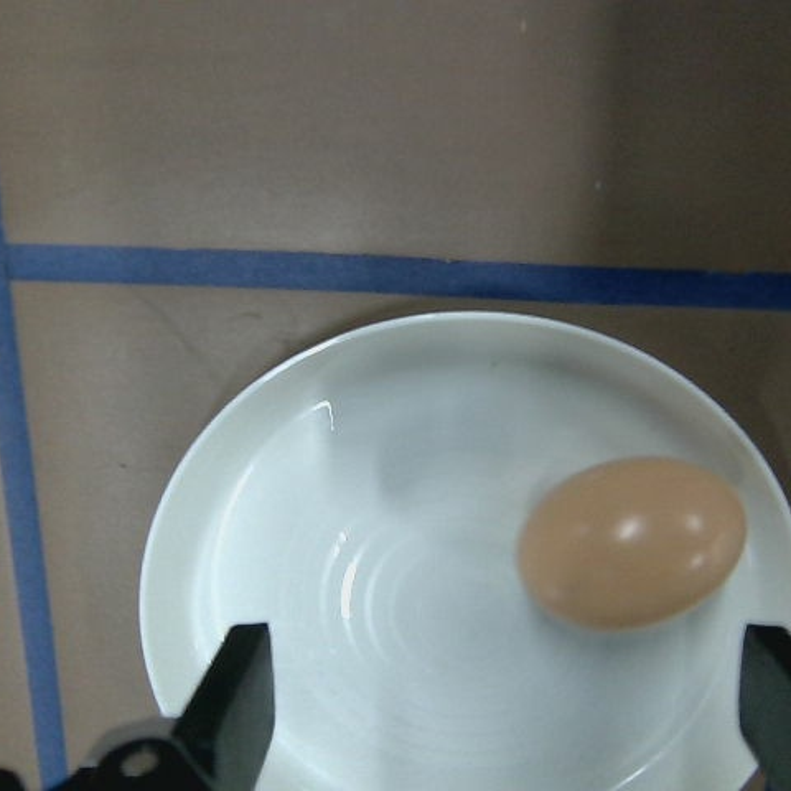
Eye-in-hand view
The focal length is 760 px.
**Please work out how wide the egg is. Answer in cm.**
6.3 centimeters

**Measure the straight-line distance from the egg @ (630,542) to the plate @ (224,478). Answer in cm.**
11.4 centimeters

